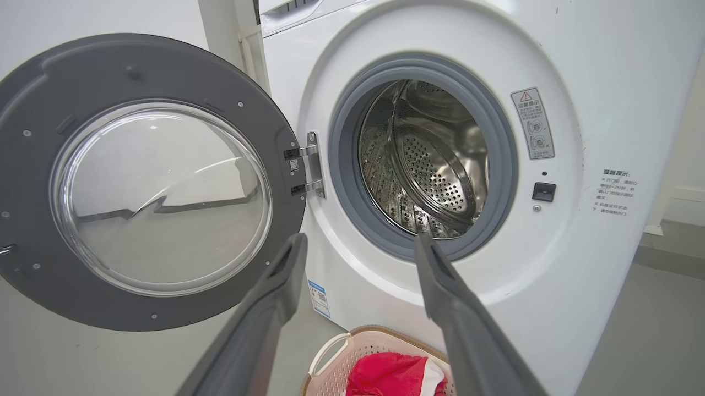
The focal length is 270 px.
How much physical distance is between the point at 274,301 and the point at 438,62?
39.2 centimetres

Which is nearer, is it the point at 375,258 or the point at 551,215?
the point at 551,215

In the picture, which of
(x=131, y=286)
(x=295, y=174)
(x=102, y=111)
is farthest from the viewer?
(x=295, y=174)

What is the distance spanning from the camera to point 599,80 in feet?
0.82

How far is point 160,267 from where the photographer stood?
1.471 ft

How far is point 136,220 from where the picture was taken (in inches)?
16.00

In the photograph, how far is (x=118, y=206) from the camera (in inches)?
15.24

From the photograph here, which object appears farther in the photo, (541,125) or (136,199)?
(136,199)

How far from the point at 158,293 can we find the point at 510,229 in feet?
1.88

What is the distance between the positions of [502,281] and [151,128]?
22.41 inches

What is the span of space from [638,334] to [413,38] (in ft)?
3.01

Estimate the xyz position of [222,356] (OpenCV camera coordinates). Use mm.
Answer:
(-30, 31, 62)

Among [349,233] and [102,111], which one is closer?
[102,111]

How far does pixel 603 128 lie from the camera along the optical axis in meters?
0.26

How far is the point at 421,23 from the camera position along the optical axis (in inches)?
13.81

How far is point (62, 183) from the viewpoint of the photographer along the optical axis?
1.142 feet

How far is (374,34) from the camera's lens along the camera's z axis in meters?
0.40

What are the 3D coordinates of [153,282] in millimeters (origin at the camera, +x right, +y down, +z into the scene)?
(-333, 103, 450)

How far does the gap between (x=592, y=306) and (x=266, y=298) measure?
418 millimetres

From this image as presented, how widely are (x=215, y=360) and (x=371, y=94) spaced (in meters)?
0.49

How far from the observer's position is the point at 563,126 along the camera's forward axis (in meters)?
0.29

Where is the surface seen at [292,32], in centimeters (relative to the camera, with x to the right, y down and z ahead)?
(-10.6, -34.8, 48.8)

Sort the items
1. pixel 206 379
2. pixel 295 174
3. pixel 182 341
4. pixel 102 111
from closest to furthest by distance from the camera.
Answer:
1. pixel 206 379
2. pixel 102 111
3. pixel 295 174
4. pixel 182 341
